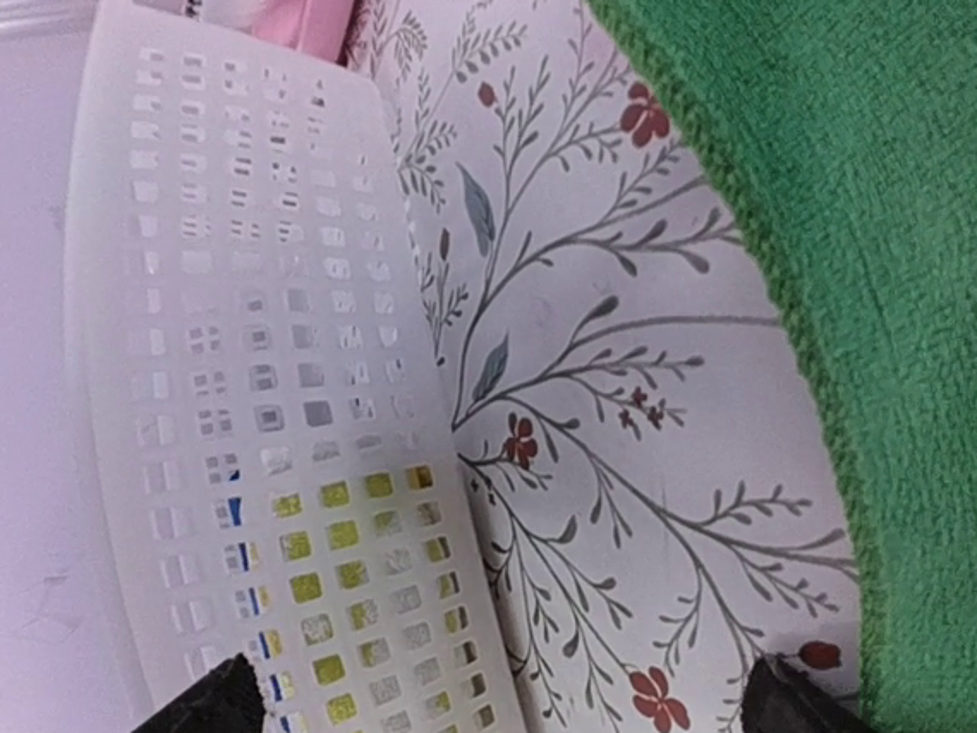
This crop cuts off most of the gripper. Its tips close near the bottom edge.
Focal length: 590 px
**If the end effector wanted to touch the green towel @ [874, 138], how should it shift along each of its own axes? I need it in inches.**
right 2 in; up 4 in; forward 0 in

